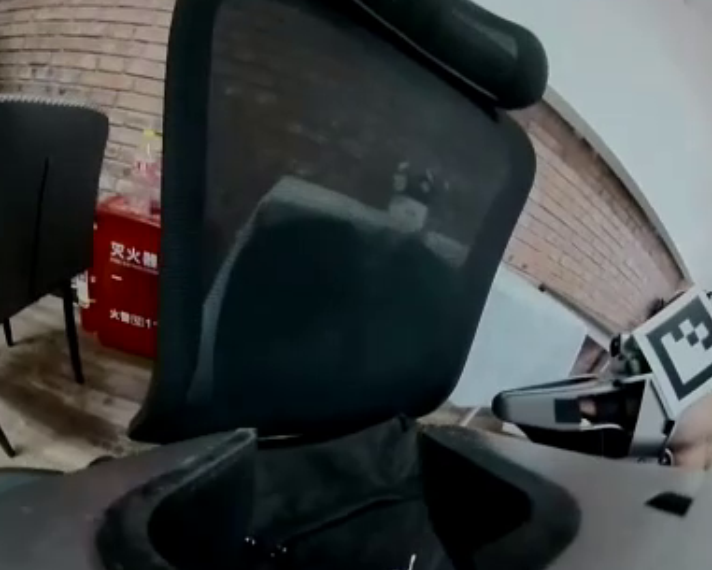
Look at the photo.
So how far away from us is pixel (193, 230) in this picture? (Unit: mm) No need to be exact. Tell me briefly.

Somewhere near 208 millimetres.

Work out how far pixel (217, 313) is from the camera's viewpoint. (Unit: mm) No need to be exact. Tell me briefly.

Depth: 241 millimetres.

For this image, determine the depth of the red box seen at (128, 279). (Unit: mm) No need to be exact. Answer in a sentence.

It's about 720 millimetres away.

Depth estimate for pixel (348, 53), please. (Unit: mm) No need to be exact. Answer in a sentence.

I'd say 238 millimetres.

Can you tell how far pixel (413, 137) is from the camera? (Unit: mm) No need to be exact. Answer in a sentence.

Pixel (413, 137) sits about 297 millimetres away.

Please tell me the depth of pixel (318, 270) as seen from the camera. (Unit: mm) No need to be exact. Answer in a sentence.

Pixel (318, 270) sits about 280 millimetres away.

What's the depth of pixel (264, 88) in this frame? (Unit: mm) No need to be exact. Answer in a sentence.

Pixel (264, 88) sits about 213 millimetres away.

